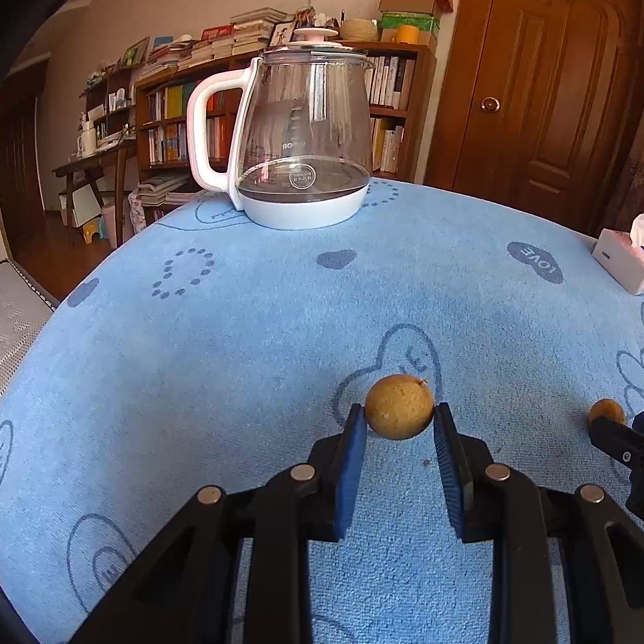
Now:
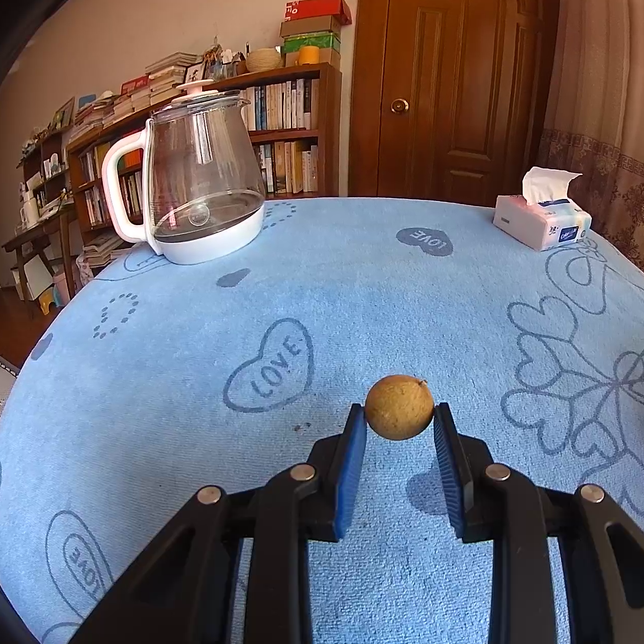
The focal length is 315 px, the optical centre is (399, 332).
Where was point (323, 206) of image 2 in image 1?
[427, 196]
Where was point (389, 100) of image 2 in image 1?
[480, 96]
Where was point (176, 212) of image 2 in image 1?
[268, 167]
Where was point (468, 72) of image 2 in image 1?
[563, 85]
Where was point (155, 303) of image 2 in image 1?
[236, 268]
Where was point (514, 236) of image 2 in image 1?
[611, 273]
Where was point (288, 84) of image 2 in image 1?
[382, 60]
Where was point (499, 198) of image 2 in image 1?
[604, 231]
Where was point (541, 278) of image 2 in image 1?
[639, 326]
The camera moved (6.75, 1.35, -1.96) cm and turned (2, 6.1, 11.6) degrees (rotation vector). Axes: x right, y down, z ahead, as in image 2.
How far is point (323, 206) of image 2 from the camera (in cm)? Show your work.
Match in image 1: (427, 196)
Lens distortion: too large to triangulate
Depth by eye ≈ 41.4 cm
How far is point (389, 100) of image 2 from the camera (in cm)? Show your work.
Match in image 1: (480, 96)
Lens distortion: too large to triangulate
Depth by eye ≈ 103.3 cm
